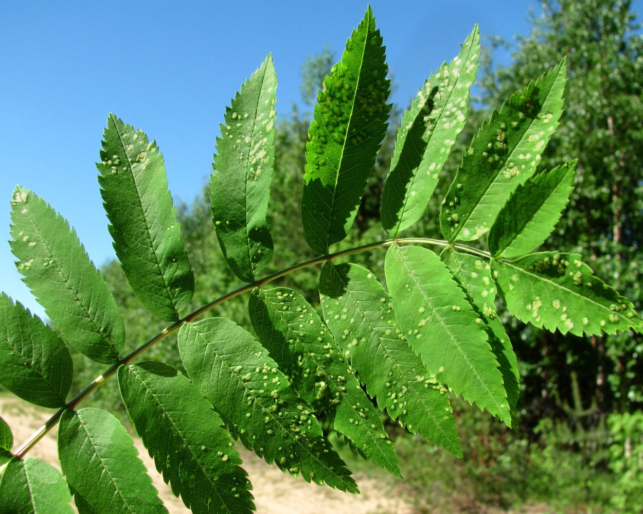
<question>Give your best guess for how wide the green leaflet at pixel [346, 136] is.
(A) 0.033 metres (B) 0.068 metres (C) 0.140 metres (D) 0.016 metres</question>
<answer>(D)</answer>
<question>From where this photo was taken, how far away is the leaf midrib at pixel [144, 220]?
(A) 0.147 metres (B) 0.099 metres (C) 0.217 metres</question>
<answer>(A)</answer>
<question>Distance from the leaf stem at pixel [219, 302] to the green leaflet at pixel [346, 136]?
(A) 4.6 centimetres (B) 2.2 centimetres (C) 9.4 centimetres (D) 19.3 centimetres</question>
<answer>(A)</answer>
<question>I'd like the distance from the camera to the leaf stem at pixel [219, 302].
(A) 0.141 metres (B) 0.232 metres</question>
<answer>(A)</answer>
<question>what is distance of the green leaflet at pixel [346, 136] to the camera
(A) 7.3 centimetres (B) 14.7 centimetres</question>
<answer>(B)</answer>
